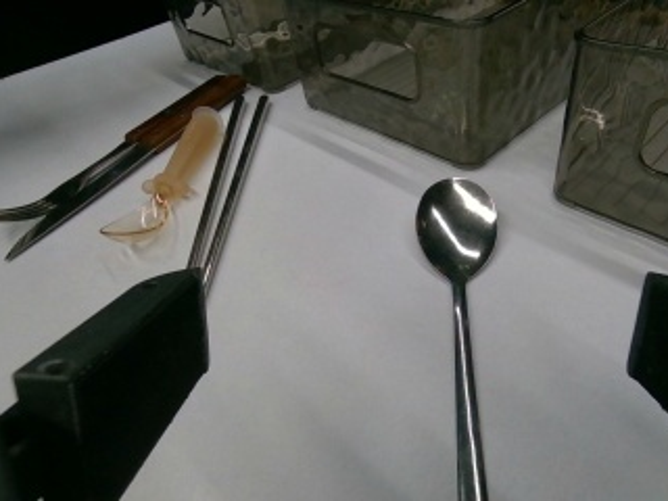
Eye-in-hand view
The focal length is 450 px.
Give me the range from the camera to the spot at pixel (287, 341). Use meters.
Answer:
0.184
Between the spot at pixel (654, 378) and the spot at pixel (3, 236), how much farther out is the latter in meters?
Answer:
0.195
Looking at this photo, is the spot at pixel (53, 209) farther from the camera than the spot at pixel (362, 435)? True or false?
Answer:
True
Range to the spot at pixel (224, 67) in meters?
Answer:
0.389
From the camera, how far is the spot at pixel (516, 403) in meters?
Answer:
0.146
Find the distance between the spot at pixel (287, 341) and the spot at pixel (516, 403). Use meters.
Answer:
0.089
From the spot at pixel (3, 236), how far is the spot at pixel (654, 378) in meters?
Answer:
0.321
